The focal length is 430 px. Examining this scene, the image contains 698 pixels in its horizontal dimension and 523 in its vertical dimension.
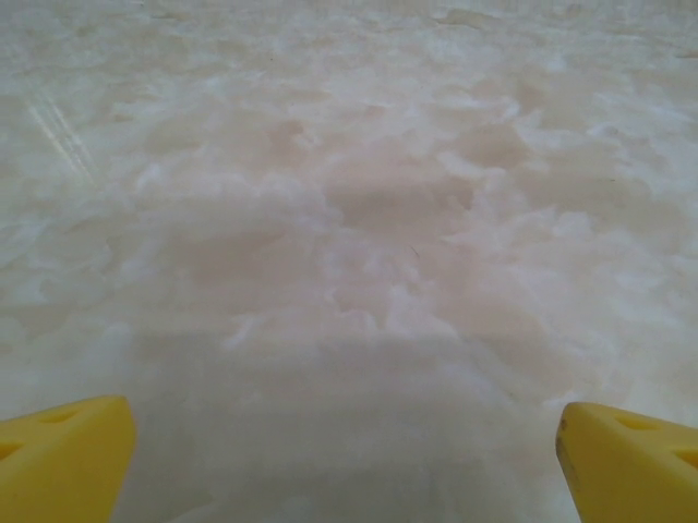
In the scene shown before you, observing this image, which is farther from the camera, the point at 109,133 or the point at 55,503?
the point at 109,133

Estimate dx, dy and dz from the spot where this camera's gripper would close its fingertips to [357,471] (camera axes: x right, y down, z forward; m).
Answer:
(0.004, 0.031, 0.042)

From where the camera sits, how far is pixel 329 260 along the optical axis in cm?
18.5

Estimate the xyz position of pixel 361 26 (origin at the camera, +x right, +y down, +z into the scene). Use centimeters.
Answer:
(1.4, -17.2, 30.8)

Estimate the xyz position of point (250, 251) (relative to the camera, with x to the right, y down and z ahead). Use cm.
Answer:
(-4.0, -0.6, 18.9)

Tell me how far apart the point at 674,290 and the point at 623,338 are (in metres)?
0.036

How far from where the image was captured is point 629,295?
173mm

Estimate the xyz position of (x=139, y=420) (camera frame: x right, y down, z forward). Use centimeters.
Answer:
(-7.0, 5.3, 14.6)

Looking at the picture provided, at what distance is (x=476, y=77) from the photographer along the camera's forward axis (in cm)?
26.7

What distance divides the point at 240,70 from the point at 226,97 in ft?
0.100

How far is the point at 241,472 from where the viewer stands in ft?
0.447

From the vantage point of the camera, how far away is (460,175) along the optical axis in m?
0.215

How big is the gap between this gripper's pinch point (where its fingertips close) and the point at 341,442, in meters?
0.053

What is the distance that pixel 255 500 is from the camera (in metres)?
0.132

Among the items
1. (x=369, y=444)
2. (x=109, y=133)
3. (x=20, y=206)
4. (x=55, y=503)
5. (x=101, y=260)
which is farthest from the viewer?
(x=109, y=133)

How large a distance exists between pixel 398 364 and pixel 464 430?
3.1 centimetres

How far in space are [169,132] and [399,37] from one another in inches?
6.74

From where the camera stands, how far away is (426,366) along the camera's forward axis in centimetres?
15.7

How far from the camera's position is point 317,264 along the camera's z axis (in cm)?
18.4

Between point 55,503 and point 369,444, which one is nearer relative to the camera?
point 55,503

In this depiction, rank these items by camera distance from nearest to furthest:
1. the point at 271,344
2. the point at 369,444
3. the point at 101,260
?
1. the point at 369,444
2. the point at 271,344
3. the point at 101,260

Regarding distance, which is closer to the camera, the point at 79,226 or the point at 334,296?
the point at 334,296

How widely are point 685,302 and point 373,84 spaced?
7.76 inches

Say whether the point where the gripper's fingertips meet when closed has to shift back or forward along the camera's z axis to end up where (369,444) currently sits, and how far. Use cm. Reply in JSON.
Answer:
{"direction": "forward", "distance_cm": 4.7}

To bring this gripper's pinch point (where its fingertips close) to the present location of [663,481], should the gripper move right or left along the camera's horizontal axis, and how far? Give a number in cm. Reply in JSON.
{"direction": "right", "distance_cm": 4.8}

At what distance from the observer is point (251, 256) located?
0.613ft

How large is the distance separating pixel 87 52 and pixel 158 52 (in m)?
0.050
